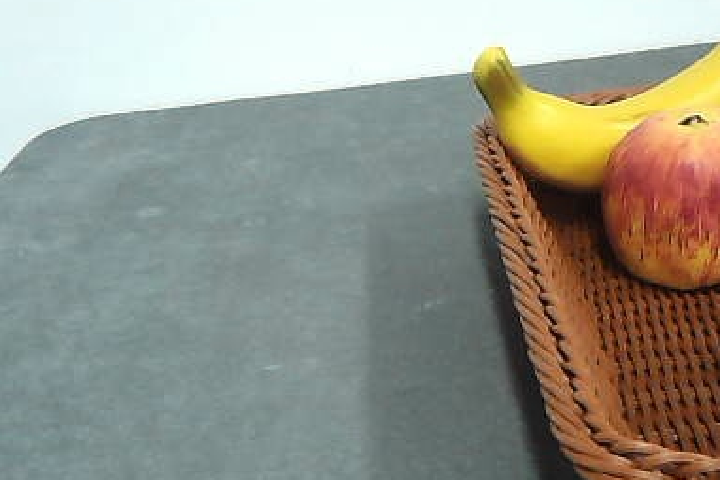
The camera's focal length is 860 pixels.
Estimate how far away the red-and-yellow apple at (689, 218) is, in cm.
34.8
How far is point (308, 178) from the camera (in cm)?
55.1
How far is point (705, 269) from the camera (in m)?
0.350
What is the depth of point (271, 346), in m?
0.388
